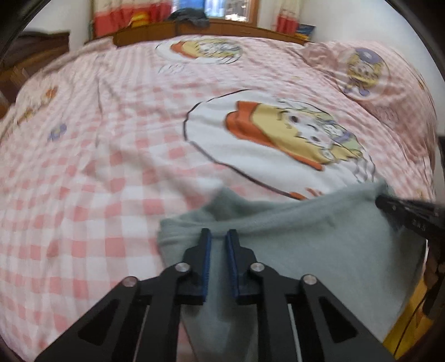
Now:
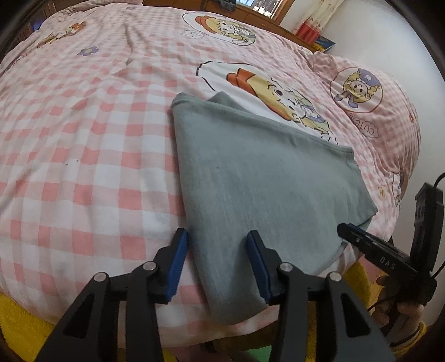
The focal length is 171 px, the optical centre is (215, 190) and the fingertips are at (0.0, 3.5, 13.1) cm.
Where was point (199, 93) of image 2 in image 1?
[191, 188]
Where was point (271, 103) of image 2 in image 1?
[291, 145]
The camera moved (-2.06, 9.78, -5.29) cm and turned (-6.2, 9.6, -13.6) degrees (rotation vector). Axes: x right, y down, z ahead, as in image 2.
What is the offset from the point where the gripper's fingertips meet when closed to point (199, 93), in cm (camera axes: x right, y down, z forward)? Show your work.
Same point in image 1: (191, 188)
Lens distortion: too large to triangulate
Depth by eye ≈ 19.7 cm
Right of the camera ≈ -2.1 cm
Down from the camera ≈ -12.7 cm
Offset = (right, down, depth) − fingertips = (-2.1, -12.7, 19.7) − (0.0, 3.5, 13.1) = (-2.1, -16.2, 6.6) cm
Is that point where the fingertips would close? no
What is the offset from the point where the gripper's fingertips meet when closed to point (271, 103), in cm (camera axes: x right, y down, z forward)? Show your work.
Same point in image 1: (291, 145)
Lens distortion: too large to triangulate
Depth by eye ≈ 26.6 cm
Right of the camera ≈ 10.1 cm
Down from the camera ≈ -15.7 cm
Offset = (right, down, depth) − fingertips = (10.1, -15.7, 26.6) − (0.0, 3.5, 13.1) = (10.1, -19.2, 13.5) cm
Is that point where the fingertips would close? no
